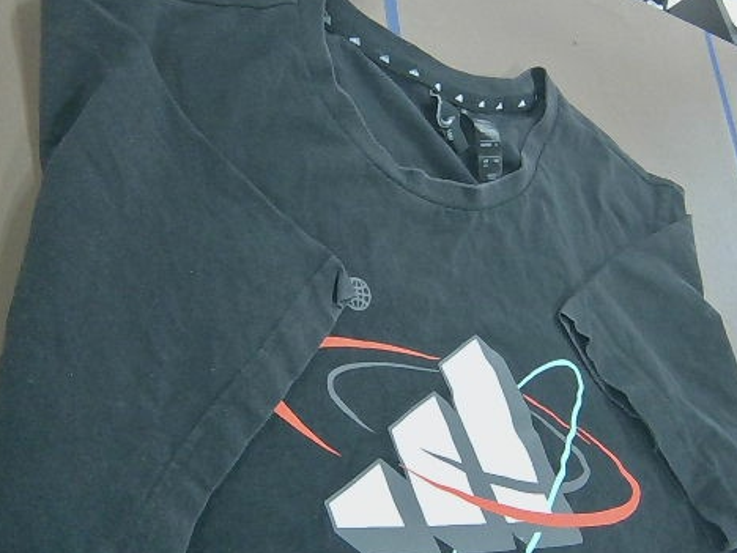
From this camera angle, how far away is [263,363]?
0.332m

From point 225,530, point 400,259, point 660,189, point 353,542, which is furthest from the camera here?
point 660,189

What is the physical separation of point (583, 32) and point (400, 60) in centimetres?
22.2

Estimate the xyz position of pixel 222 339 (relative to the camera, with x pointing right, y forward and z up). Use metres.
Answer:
(-0.065, 0.325, -0.028)

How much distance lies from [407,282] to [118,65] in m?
0.180

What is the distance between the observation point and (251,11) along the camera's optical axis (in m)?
0.391

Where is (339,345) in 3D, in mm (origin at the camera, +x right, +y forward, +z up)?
(-14, 362, -34)

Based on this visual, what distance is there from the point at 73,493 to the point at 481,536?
20.8 centimetres

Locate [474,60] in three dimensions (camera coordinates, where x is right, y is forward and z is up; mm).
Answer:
(71, 499, 145)

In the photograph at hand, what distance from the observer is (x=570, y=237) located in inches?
19.36

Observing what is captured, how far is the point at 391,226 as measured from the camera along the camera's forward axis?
1.317ft

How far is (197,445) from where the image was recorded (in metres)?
0.302

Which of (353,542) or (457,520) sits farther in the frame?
(457,520)

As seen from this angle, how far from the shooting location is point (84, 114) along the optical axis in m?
0.308

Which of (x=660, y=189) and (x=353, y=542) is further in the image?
(x=660, y=189)

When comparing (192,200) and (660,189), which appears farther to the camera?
(660,189)

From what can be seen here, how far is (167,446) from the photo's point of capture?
29.4 centimetres

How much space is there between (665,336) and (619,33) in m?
0.276

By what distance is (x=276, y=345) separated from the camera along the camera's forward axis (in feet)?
1.111

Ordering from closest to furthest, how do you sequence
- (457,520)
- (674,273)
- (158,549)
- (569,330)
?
(158,549)
(457,520)
(569,330)
(674,273)

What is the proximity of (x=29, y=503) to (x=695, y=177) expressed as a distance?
570 millimetres

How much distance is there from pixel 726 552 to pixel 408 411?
243mm

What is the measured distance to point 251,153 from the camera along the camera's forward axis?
365 millimetres
